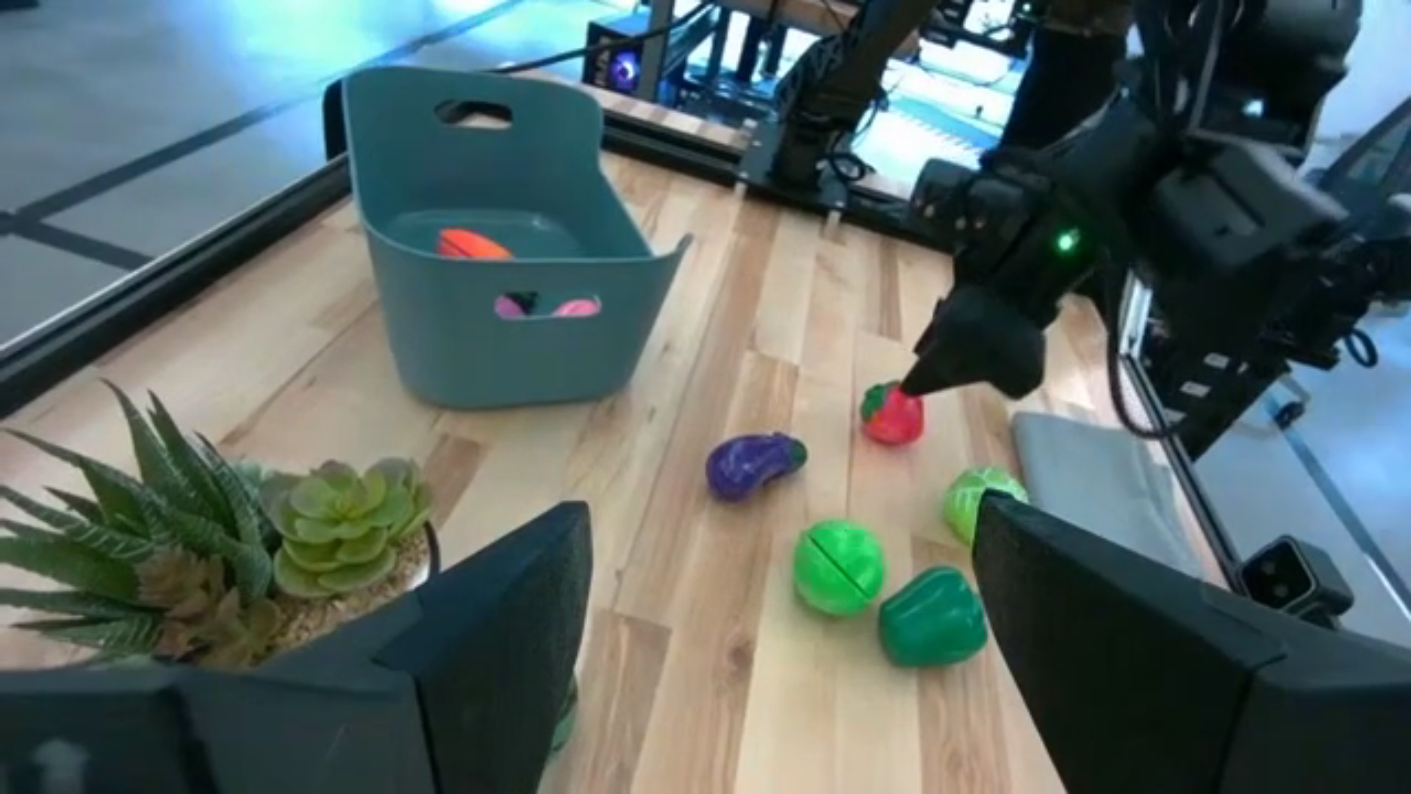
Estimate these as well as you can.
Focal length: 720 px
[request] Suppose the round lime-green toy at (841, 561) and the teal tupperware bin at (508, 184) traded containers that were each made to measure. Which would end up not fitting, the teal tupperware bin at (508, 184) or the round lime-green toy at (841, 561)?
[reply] the teal tupperware bin
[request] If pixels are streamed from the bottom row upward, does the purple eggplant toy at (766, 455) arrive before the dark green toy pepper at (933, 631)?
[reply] no
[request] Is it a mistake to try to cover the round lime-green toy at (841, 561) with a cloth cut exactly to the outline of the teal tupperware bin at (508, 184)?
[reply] no
